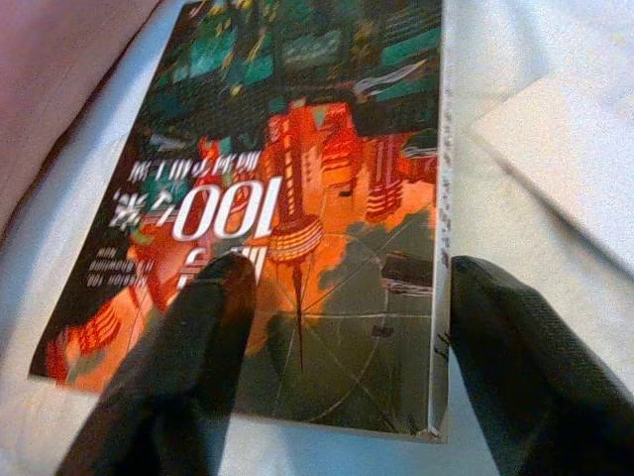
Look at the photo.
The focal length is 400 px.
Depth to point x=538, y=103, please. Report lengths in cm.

Approximately 13.9 cm.

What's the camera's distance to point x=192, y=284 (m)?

Approximately 0.086 m.

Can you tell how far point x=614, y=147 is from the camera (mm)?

Approximately 123 mm.

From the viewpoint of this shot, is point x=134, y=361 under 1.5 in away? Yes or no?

No.

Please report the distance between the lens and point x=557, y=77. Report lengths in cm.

Approximately 14.2 cm.

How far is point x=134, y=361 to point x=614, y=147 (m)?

Approximately 0.144 m.

